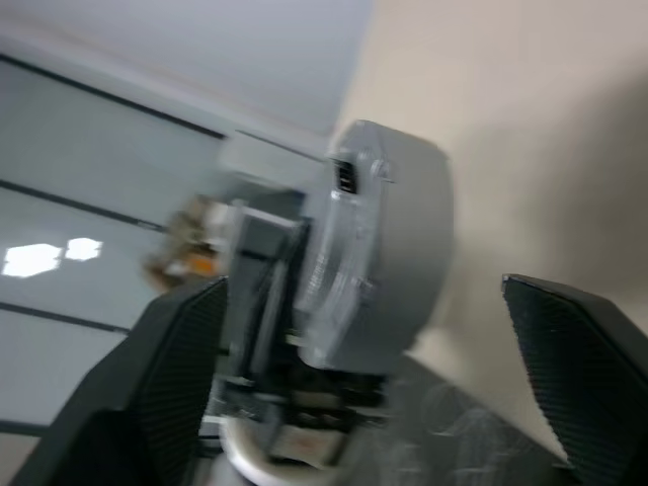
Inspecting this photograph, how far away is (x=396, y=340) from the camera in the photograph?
89 millimetres

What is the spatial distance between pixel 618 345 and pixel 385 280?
0.132 ft

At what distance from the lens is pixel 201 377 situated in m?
0.080

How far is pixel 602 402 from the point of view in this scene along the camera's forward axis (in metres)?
0.065

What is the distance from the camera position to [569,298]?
7.6 cm

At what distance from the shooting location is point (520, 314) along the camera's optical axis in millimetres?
93

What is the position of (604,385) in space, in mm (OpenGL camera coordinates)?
(46, -23, -65)

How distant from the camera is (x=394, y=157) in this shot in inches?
3.62

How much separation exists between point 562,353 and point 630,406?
15 mm

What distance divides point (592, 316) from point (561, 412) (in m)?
0.021

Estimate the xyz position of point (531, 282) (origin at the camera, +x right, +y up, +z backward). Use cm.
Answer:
(4.8, -0.9, -9.0)

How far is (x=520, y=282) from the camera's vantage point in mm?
93

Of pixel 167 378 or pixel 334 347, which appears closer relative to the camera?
pixel 167 378

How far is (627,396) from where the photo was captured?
2.42 inches

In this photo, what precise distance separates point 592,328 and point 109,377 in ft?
0.259

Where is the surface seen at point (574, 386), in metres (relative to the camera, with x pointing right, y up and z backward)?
(0.046, -0.026, -0.072)

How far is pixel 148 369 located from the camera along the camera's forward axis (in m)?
0.061

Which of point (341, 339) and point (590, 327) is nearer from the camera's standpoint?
point (590, 327)

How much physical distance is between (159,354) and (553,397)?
0.075 m

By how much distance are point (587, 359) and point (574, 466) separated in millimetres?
22
